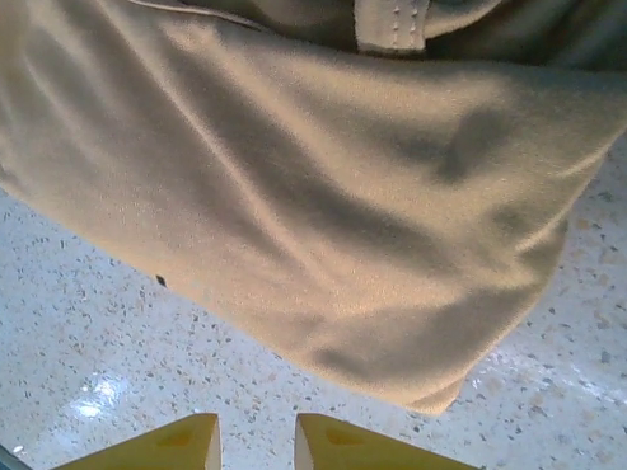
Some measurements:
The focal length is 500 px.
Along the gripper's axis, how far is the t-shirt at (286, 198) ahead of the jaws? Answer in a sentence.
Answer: Along the gripper's pointing direction, the t-shirt at (286, 198) lies ahead of the fingertips by 5.7 cm.
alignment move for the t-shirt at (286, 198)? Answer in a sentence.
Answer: The end effector points straight at the t-shirt at (286, 198) after shifting 0.8 cm to the right and 2.7 cm up.
